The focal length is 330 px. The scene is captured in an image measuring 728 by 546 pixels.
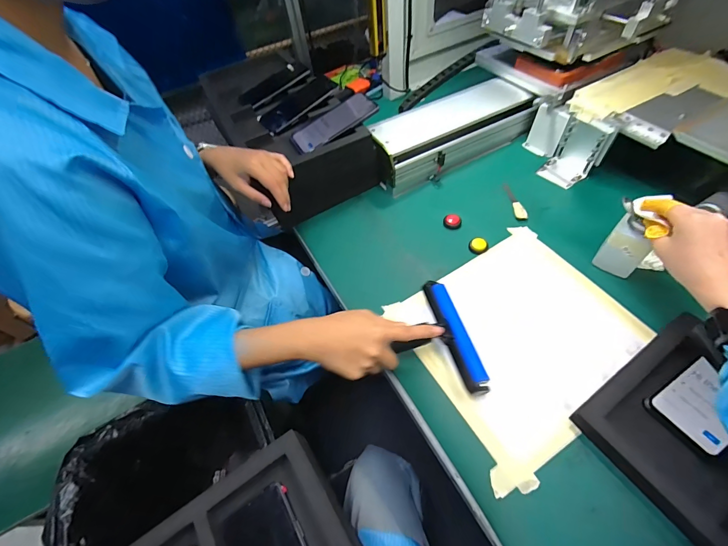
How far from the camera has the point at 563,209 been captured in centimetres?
58.9

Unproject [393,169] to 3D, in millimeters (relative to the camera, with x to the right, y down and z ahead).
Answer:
(54, -191, 604)

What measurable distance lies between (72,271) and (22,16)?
0.24 metres

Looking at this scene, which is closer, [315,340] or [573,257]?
[315,340]

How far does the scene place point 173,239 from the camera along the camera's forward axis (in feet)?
1.31

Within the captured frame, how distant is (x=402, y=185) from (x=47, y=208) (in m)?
0.51

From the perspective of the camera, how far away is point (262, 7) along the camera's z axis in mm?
1314

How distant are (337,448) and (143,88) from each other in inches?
37.84

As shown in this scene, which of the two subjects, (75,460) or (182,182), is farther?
(75,460)

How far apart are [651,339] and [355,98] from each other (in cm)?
60.4

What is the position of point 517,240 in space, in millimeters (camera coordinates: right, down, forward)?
(262, -56, 563)

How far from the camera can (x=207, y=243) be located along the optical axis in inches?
18.16

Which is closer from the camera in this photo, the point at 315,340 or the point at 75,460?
the point at 315,340

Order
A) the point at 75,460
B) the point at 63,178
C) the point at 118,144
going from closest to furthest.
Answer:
the point at 63,178, the point at 118,144, the point at 75,460

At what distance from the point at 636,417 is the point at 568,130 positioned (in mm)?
514

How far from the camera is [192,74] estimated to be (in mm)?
1005

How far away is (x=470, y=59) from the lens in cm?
77.7

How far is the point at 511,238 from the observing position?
0.57 m

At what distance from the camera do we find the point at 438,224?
1.992ft

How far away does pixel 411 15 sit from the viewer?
2.530ft

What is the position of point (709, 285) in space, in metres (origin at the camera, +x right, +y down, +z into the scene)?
(0.363, 0.013, 0.345)

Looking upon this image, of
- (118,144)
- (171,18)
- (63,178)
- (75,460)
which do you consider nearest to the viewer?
(63,178)

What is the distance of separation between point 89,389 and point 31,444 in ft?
1.94
